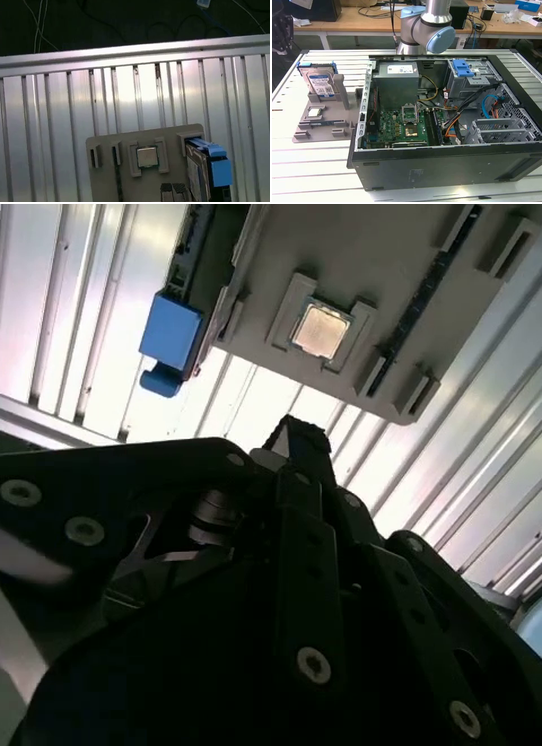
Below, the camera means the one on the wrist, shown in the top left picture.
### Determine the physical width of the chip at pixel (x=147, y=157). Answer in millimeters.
32 mm

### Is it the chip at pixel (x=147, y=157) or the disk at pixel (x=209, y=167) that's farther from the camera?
The chip

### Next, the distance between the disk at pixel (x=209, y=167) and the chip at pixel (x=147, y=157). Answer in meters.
0.152 m

